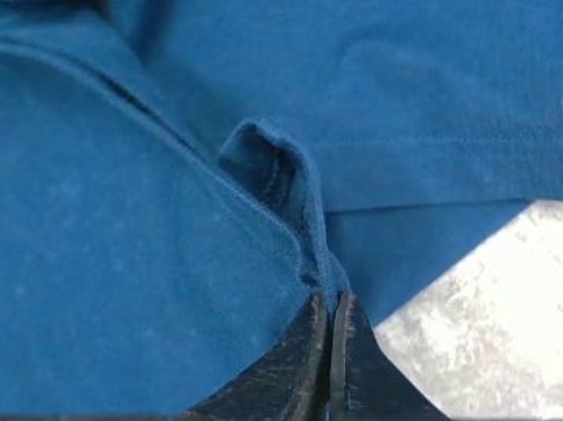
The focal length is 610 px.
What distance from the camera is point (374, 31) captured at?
0.204m

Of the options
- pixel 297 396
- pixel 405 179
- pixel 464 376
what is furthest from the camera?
pixel 464 376

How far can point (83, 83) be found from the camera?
202mm

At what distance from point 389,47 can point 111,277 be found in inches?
4.70

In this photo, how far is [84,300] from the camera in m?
0.210

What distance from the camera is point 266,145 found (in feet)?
0.623

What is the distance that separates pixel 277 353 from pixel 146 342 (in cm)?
11.5

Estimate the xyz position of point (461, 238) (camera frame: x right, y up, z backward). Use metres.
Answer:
(0.065, -0.010, -0.215)

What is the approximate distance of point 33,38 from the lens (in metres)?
0.184

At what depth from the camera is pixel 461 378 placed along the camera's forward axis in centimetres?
22.7

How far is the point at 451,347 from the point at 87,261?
0.134m

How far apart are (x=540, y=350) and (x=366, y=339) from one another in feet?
0.482

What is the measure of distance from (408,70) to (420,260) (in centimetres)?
6.6

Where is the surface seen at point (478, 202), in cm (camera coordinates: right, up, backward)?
(7.0, 0.3, -21.1)

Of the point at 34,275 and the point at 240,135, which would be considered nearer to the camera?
the point at 240,135

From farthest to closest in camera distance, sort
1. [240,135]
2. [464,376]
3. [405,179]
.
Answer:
[464,376], [405,179], [240,135]

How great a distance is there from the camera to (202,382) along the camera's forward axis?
0.206 m

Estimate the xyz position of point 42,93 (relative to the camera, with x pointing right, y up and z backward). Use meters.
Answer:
(-0.075, 0.037, -0.206)

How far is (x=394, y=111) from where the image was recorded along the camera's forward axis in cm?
20.2

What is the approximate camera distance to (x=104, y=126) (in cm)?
20.6

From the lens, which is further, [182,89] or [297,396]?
[182,89]
